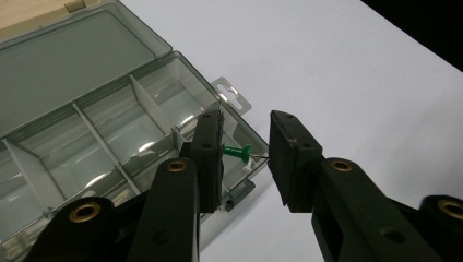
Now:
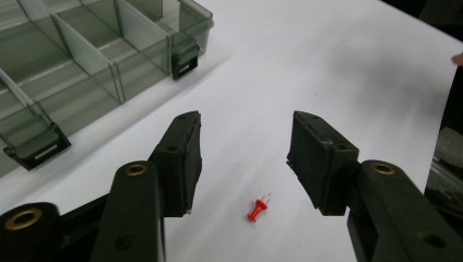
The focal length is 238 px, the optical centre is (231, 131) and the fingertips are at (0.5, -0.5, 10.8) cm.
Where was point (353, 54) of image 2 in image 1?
[418, 161]
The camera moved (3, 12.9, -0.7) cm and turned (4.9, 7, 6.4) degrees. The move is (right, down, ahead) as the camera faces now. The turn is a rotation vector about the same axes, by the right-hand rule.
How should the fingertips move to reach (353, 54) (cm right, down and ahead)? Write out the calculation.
In image 1: (418, 161)
Lens distortion: small
Without the rotation = (418, 161) rotated by (-4.9, -7, -6.4) degrees = (380, 160)
Disparity in y = 160 − 54 = 106 px
Pixels from centre = 160 − 131 = 29 px
Depth = (focal length × move down − pixels from centre × move ahead) ÷ disparity = (238 × 12.9 − 29 × (-0.7)) ÷ 106 = (3070.2 − (-20.3)) ÷ 106 = 3090.5 ÷ 106 = 29.2 cm
Right of the camera ≈ 15.1 cm
Down from the camera ≈ -9.6 cm
From the fingertips = (right, down, depth) − fingertips = (15.1, -9.6, 29.2) − (0.5, -0.5, 10.8) = (14.6, -9.1, 18.4) cm
Would closing now pinch that exact spot? no
